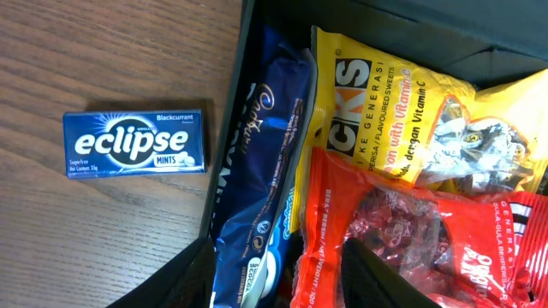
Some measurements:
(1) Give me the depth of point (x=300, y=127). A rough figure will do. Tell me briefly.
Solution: Point (x=300, y=127) appears at a camera distance of 124 mm.
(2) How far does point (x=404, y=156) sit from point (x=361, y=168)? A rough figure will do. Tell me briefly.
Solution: The estimated distance from point (x=404, y=156) to point (x=361, y=168) is 24 mm.
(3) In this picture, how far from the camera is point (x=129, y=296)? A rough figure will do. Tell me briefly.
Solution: The scene depth at point (x=129, y=296) is 58 mm.
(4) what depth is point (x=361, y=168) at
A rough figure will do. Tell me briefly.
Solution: Measured from the camera, point (x=361, y=168) is 143 mm away.
